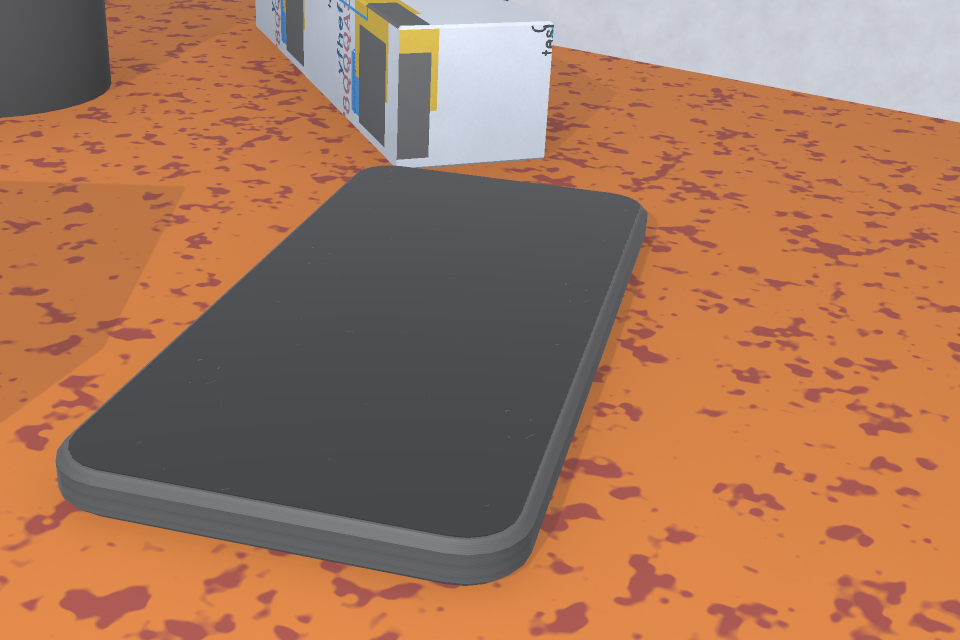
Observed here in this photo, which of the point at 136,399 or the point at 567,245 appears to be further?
the point at 567,245

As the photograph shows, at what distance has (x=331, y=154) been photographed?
35.2 cm

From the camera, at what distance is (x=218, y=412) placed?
20.1 centimetres

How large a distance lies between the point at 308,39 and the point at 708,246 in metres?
0.179

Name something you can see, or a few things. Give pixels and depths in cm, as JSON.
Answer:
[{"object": "box", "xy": [425, 73], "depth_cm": 33.2}]

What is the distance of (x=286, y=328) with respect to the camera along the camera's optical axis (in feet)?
0.756

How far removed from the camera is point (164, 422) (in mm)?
198

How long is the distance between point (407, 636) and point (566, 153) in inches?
8.67

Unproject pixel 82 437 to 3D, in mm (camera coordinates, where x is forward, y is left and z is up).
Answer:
(192, 62, -18)

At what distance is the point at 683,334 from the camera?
0.839 feet

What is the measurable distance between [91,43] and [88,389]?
19.6 centimetres

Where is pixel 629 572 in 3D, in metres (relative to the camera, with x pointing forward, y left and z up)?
(0.181, -0.022, -0.037)

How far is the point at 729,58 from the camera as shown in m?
2.856

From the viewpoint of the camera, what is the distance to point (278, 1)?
451 millimetres

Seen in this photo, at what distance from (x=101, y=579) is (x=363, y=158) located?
0.195m

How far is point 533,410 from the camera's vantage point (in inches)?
8.15

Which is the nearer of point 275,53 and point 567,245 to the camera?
point 567,245

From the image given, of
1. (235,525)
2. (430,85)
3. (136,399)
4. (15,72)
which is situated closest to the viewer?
(235,525)
